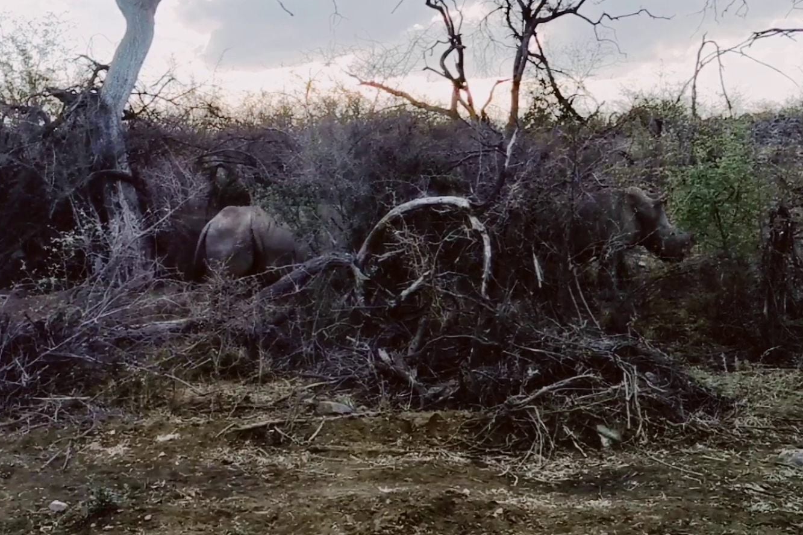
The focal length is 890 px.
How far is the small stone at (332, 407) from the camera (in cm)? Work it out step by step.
Edge pixels: (315, 408), (353, 408)
Actual size ≈ 23.4 cm
Size in the image = 353 - 315 = 38 px
Depth = focal length * actual size / size in the image = 890 * 23.4 / 38 = 548.1 cm
